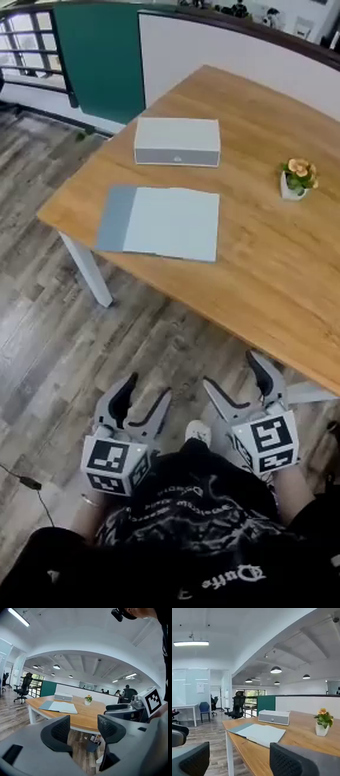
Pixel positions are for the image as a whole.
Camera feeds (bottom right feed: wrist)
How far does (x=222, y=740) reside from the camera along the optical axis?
5.060ft

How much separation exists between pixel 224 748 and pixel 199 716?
2.512 m

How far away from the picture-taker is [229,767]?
0.586 m

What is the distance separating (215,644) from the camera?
126.06 inches

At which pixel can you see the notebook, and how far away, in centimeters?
(262,733), 43.4 centimeters

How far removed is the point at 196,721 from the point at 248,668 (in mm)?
4496

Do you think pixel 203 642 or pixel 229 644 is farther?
pixel 229 644

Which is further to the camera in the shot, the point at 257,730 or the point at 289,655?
the point at 289,655

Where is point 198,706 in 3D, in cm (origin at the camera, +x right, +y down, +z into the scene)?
(-248.4, 57.1, 291.5)

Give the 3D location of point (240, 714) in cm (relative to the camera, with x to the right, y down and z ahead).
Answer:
(-47.1, 70.5, 247.4)

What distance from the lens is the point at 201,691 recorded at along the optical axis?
10.348 feet

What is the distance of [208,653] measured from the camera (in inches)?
132.23

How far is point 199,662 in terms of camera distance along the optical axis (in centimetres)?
313.3

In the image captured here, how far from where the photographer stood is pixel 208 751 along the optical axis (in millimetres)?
65

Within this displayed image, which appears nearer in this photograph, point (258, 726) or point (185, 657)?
point (258, 726)

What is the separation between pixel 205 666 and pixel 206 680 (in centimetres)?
67.1

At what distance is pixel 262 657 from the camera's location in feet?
15.305

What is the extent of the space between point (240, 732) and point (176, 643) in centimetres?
341.3
